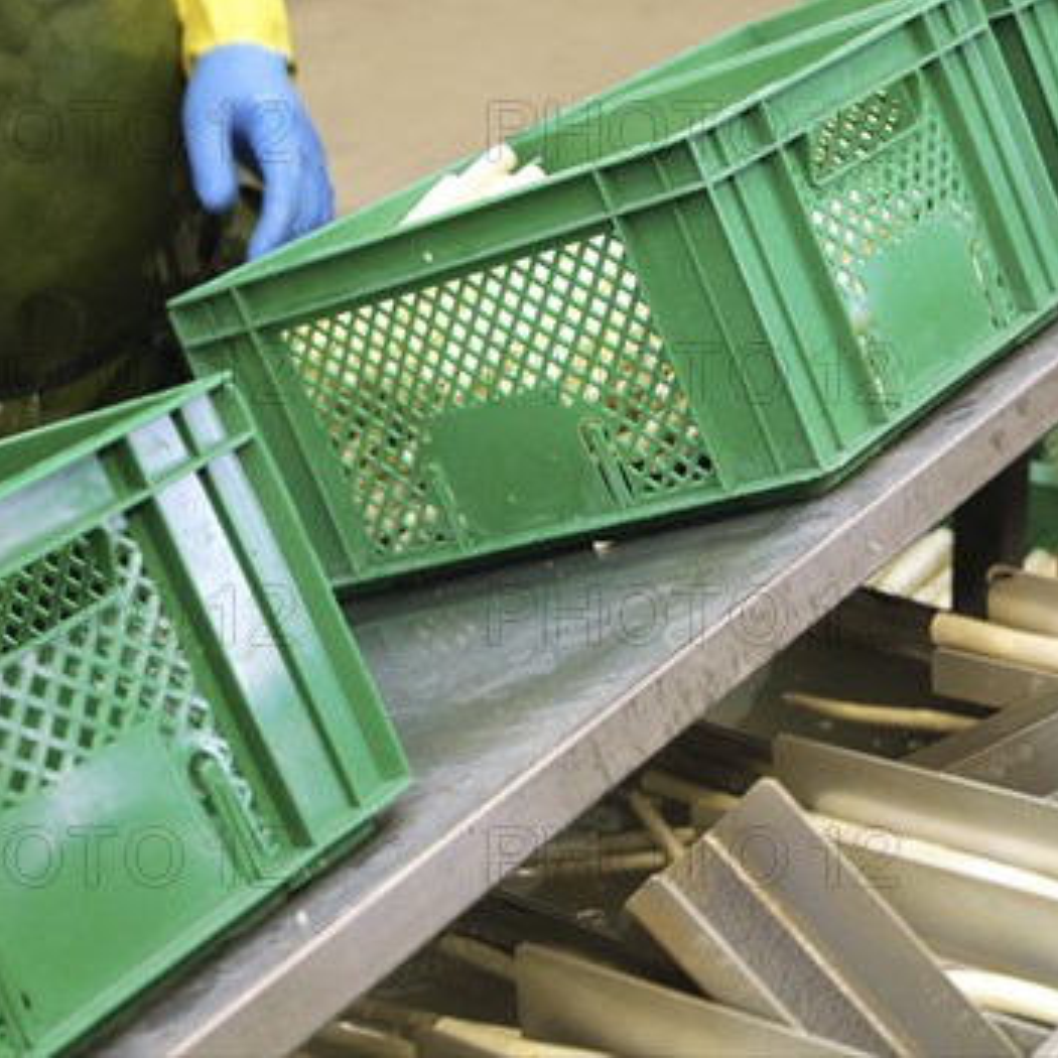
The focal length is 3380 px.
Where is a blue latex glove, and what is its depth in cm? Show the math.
Pixel: (255, 140)
Endpoints: (213, 49), (297, 237)
Size in the image = √((297 − 213)² + (237 − 49)²) = 206 px
Physical size ≈ 17.3 cm
Depth = focal length × physical size ÷ size in the image = 3380 × 17.3 ÷ 206 = 283.9 cm
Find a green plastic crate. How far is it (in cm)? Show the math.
Pixel: (654, 297)
Endpoints: (273, 442), (1035, 152)
Size in the image = √((1035 − 273)² + (442 − 152)²) = 815 px
Physical size ≈ 57.5 cm
Depth = focal length × physical size ÷ size in the image = 3380 × 57.5 ÷ 815 = 238.5 cm
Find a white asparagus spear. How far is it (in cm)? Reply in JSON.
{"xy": [983, 869], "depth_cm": 232.3}
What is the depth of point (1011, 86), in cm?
255.7
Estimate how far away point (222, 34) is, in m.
2.951
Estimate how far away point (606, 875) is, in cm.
255.1
